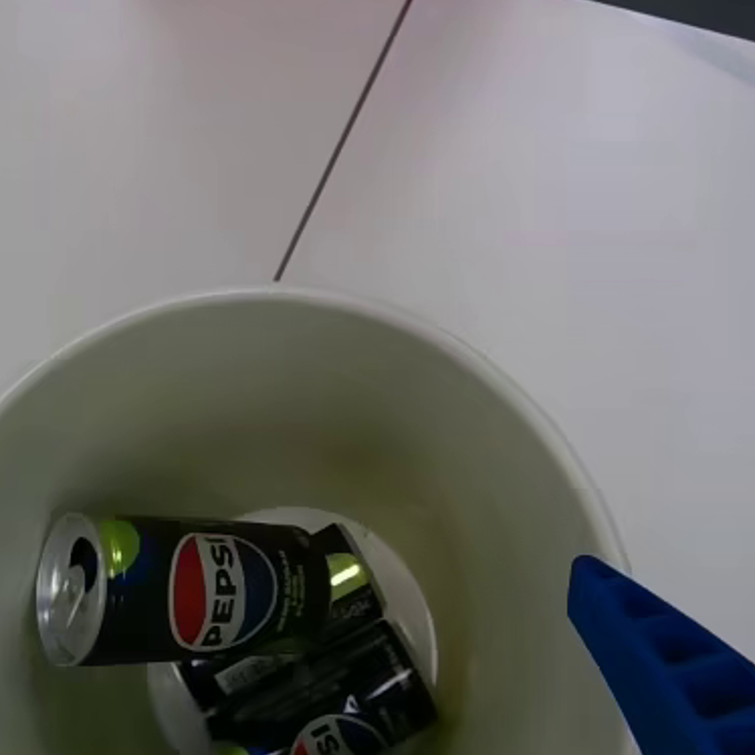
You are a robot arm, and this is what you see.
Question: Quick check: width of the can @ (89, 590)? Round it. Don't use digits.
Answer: five centimetres

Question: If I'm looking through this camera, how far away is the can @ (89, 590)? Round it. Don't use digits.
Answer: twenty-seven centimetres

